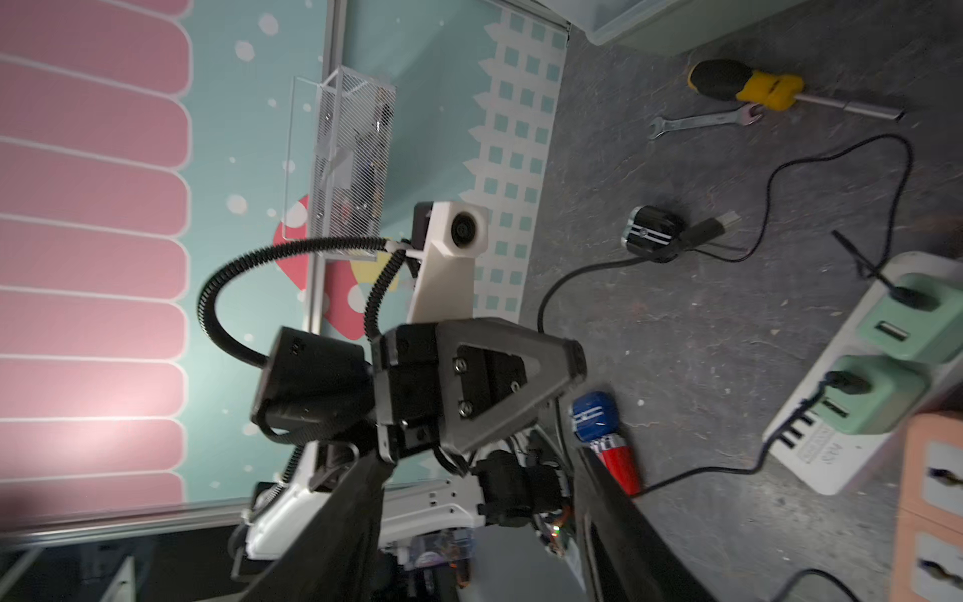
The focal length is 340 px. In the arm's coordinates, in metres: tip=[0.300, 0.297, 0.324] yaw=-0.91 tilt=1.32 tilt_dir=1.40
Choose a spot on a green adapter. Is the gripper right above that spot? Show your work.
Green adapter: at (867, 412)
Going straight down, the gripper lands: right of the picture
Gap right in the picture ≈ -0.007 m
Gap up in the picture ≈ 0.021 m
Picture right, in the arm's axes = (cos(yaw), sin(yaw)) = (cos(-0.91), sin(-0.91)) = (0.614, -0.790)
Picture up, in the arm's axes = (-sin(yaw), cos(yaw)) = (0.790, 0.614)
Move = gap right × picture right + gap up × picture up = -0.007 × (0.614, -0.790) + 0.021 × (0.790, 0.614) = (0.012, 0.018) m
Goal = tip + move = (0.300, 0.297) + (0.012, 0.018) = (0.312, 0.315) m
Length of the move = √(0.012² + 0.018²) = 0.022 m
Lined up (within 0.02 m)? 0.022 ≥ 0.02, so no
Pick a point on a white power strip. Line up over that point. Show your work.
White power strip: at (830, 458)
Going straight down, the gripper lands: right of the picture
Gap right in the picture ≈ -0.051 m
Gap up in the picture ≈ -0.006 m
Picture right, in the arm's axes = (cos(yaw), sin(yaw)) = (cos(-0.91), sin(-0.91)) = (0.614, -0.790)
Picture up, in the arm's axes = (-sin(yaw), cos(yaw)) = (0.790, 0.614)
Move = gap right × picture right + gap up × picture up = -0.051 × (0.614, -0.790) + (-0.006) × (0.790, 0.614) = (-0.036, 0.037) m
Goal = tip + move = (0.300, 0.297) + (-0.036, 0.037) = (0.264, 0.334) m
Length of the move = √((-0.036)² + 0.037²) = 0.052 m
Already lined up (within 0.02 m)? 0.052 ≥ 0.02, so no
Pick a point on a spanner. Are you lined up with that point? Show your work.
Spanner: at (747, 114)
Going straight down, the gripper lands: right of the picture
Gap right in the picture ≈ -0.046 m
Gap up in the picture ≈ 0.280 m
Picture right, in the arm's axes = (cos(yaw), sin(yaw)) = (cos(-0.91), sin(-0.91)) = (0.614, -0.790)
Picture up, in the arm's axes = (-sin(yaw), cos(yaw)) = (0.790, 0.614)
Move = gap right × picture right + gap up × picture up = -0.046 × (0.614, -0.790) + 0.280 × (0.790, 0.614) = (0.193, 0.208) m
Goal = tip + move = (0.300, 0.297) + (0.193, 0.208) = (0.493, 0.505) m
Length of the move = √(0.193² + 0.208²) = 0.284 m
Lined up (within 0.02 m)? 0.284 ≥ 0.02, so no
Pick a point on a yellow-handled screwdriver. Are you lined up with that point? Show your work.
Yellow-handled screwdriver: at (720, 78)
Going straight down, the gripper lands: right of the picture
Gap right in the picture ≈ -0.047 m
Gap up in the picture ≈ 0.314 m
Picture right, in the arm's axes = (cos(yaw), sin(yaw)) = (cos(-0.91), sin(-0.91)) = (0.614, -0.790)
Picture up, in the arm's axes = (-sin(yaw), cos(yaw)) = (0.790, 0.614)
Move = gap right × picture right + gap up × picture up = -0.047 × (0.614, -0.790) + 0.314 × (0.790, 0.614) = (0.219, 0.230) m
Goal = tip + move = (0.300, 0.297) + (0.219, 0.230) = (0.519, 0.527) m
Length of the move = √(0.219² + 0.230²) = 0.318 m
Lined up (within 0.02 m)? 0.318 ≥ 0.02, so no
